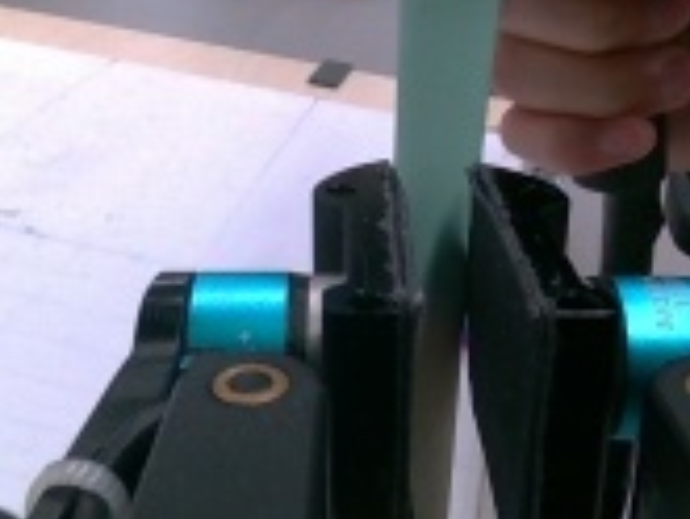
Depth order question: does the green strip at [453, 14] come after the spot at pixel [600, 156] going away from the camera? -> Nope.
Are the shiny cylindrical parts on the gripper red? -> No, they are bright blue.
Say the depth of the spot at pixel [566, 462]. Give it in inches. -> 3.2 inches.
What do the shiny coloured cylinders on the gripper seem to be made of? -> They seem to be made of coloured metal.
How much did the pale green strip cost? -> The photo can't show what the strip cost, so I can't tell.
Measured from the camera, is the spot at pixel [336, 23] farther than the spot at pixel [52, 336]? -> Yep.
